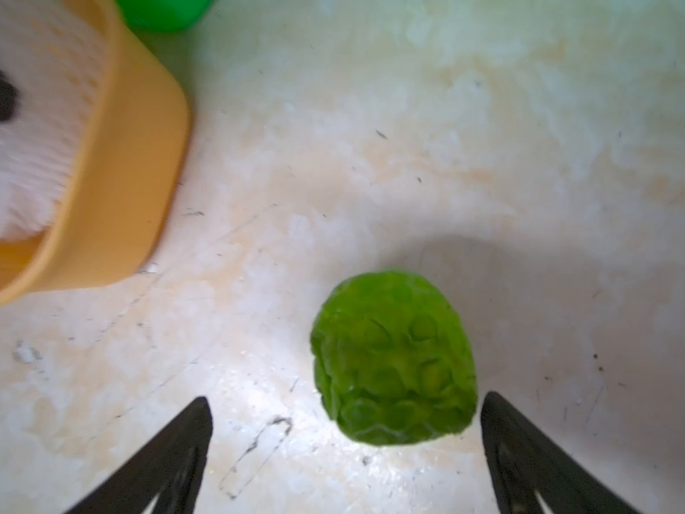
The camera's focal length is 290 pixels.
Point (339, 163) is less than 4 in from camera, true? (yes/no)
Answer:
no
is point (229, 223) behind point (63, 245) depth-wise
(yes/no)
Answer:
yes
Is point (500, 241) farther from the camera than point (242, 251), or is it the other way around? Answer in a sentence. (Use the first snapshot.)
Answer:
That would be point (242, 251).
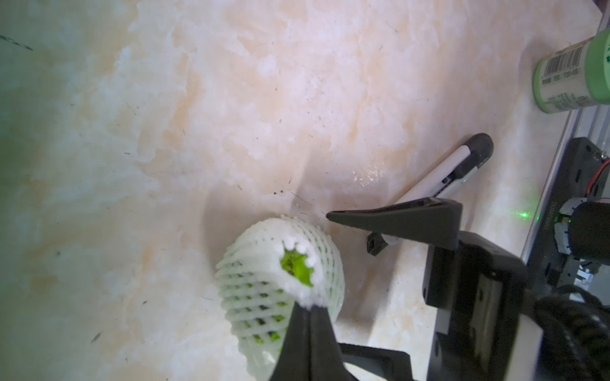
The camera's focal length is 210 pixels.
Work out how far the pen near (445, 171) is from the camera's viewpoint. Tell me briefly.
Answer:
Roughly 7.9 in.
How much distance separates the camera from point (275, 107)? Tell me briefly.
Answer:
Somewhere near 6.6 in.
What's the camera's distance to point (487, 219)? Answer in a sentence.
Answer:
Point (487, 219) sits about 9.2 in away.
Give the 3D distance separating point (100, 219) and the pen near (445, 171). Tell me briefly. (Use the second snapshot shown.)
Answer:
Roughly 10.8 in.
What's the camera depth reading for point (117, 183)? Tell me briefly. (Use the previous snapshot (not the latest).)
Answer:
Depth: 5.8 in.
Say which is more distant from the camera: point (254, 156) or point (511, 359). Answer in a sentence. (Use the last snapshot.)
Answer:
Point (254, 156) lies farther out.
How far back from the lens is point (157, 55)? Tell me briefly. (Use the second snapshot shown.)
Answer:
5.7 in.
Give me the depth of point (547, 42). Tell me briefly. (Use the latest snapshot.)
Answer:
About 9.7 in.
